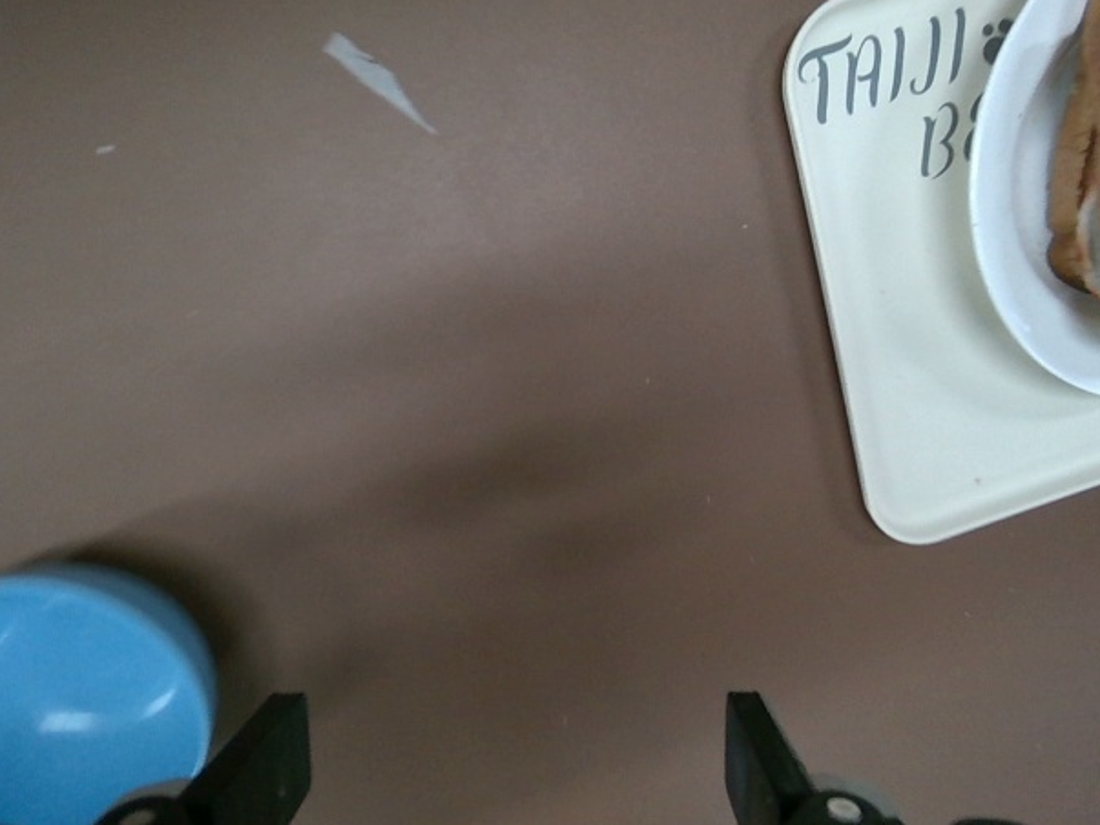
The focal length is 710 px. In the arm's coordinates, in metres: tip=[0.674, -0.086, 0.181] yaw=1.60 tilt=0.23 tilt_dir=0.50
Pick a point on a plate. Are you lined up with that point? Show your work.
Plate: at (1058, 323)
Going straight down, the gripper lands at: (501, 458)
Gap right in the image ≈ 0.280 m
Gap up in the image ≈ 0.059 m
Image right, in the arm's axes = (cos(yaw), sin(yaw)) = (cos(1.60), sin(1.60)) = (-0.029, 1.000)
Image up, in the arm's axes = (-sin(yaw), cos(yaw)) = (-1.000, -0.029)
Move = gap right · image right + gap up · image up = 0.280 · (-0.029, 1.000) + 0.059 · (-1.000, -0.029) = (-0.067, 0.278) m
Target = tip + move = (0.674, -0.086) + (-0.067, 0.278) = (0.607, 0.192) m
Distance to move = √((-0.067)² + 0.278²) = 0.286 m
Lined up (within 0.02 m)? 0.286 ≥ 0.02, so no
